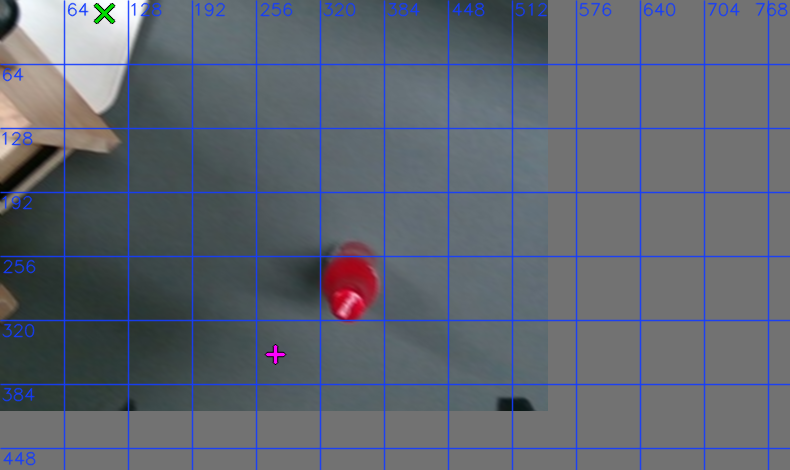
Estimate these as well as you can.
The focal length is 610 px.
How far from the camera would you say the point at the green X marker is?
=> ~679 millimetres
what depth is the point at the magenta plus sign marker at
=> ~687 millimetres
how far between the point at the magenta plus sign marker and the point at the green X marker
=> ~415 millimetres
